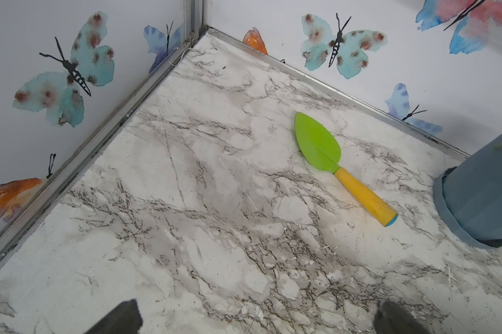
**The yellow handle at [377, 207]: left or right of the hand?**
right

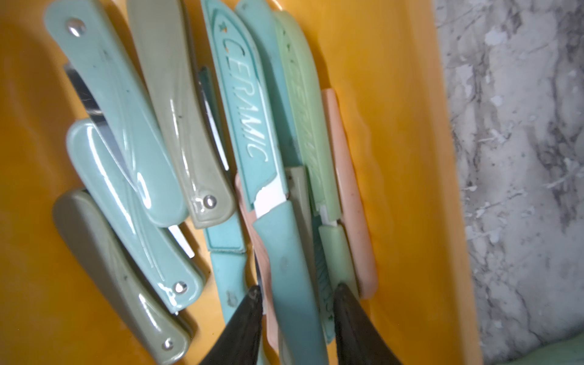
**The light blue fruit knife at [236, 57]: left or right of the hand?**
left

